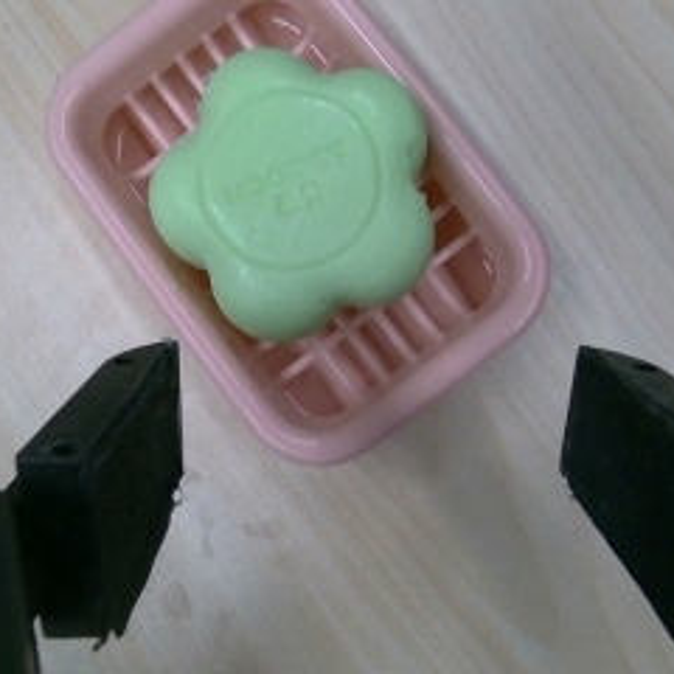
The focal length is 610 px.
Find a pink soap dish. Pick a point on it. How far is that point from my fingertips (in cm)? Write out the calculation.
Where the fingertips would meet: at (361, 372), depth: about 11.2 cm
Pink soap dish: at (324, 391), depth: about 16.3 cm
Forward = object depth - fingertip depth = 16.3 - 11.2 = 5.1 cm
Right of the fingertips: about -0.6 cm
Down from the fingertips: about 0.8 cm
Total distance = sqrt(forward^2 + right^2 + down^2) = sqrt(5.1^2 + (-0.6)^2 + 0.8^2) = 5.2 cm
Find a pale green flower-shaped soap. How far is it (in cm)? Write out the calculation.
Position in the image: (287, 203)
Opposite edges: (280, 50), (298, 336)
Span in the image = sqrt((298 - 280)^2 + (336 - 50)^2) = 287 px
Actual span: about 6.3 cm
Depth = focal length * actual span / span in the image = 610 * 6.3 / 287 = 13.4 cm
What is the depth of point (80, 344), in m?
0.186
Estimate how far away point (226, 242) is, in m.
0.131
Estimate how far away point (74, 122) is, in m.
0.155
